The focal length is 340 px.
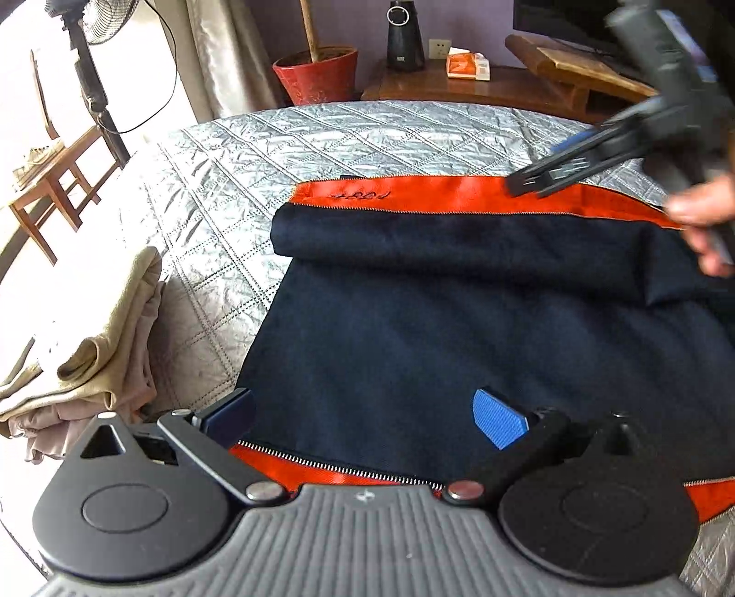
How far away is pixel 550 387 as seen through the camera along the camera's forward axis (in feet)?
0.59

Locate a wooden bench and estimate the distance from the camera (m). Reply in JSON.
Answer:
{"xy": [460, 87], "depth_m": 0.753}

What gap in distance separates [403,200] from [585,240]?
0.14 metres

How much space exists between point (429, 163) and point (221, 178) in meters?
0.23

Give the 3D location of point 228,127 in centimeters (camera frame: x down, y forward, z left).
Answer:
(-28.0, 43.9, 20.8)

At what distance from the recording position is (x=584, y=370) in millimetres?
181

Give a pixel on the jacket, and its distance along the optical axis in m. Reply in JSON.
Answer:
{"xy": [413, 330], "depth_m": 0.212}

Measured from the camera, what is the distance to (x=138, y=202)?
36.3 cm

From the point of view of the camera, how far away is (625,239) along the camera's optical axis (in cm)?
19.0

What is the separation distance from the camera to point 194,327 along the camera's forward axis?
23.9 cm

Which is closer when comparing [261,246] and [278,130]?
[261,246]

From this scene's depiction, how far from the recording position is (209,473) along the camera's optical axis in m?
0.07

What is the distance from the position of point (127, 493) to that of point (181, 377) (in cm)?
18.4

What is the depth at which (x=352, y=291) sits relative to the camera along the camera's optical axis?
0.23m

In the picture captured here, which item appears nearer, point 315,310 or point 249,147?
point 315,310

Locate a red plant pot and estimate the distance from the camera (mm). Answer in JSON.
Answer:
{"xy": [317, 75], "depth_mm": 742}

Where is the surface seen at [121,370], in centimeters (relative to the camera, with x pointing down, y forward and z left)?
(3.5, 16.1, 14.3)

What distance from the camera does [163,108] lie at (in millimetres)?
800

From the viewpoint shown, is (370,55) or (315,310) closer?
(315,310)

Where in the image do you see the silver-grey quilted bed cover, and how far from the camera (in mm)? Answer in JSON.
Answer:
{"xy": [257, 152], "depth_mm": 376}

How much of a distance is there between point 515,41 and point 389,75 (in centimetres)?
45.1
